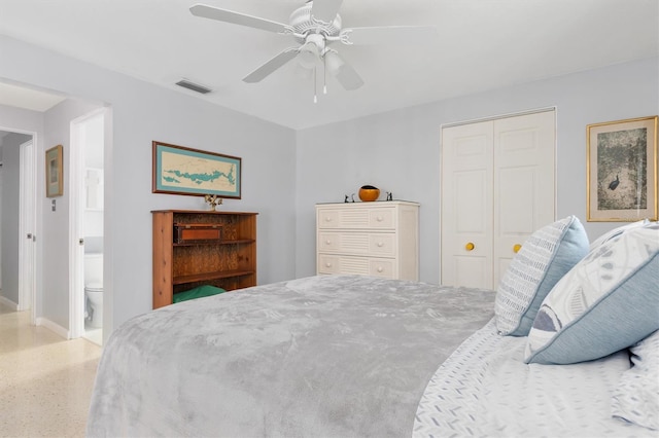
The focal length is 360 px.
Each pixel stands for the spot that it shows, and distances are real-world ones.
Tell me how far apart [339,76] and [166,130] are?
1898 mm

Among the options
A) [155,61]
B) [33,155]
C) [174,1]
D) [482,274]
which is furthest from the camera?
[33,155]

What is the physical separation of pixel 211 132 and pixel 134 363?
10.0 feet

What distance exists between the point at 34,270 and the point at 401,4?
15.2 ft

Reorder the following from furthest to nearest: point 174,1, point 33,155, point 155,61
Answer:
point 33,155
point 155,61
point 174,1

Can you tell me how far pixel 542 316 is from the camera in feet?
2.88

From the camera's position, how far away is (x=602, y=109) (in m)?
2.97

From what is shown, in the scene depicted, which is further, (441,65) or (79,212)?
(79,212)

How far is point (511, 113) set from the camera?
339 centimetres

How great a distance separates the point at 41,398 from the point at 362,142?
3.64m

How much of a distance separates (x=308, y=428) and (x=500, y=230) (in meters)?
3.14

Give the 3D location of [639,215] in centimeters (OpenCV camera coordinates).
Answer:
(240, -3, 280)

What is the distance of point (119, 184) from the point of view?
306cm

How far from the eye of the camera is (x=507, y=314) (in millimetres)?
1114

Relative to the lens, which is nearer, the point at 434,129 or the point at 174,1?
the point at 174,1

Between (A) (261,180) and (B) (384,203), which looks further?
(A) (261,180)

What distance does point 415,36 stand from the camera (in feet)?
6.40

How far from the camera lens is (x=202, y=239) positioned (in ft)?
11.0

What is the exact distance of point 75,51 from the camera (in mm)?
2738

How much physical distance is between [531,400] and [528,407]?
0.03m

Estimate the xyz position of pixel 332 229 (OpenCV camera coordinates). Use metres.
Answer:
(0.03, 0.12, 3.99)

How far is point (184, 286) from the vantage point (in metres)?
3.62

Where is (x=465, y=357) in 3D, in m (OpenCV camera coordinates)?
(0.34, 0.34, 0.90)
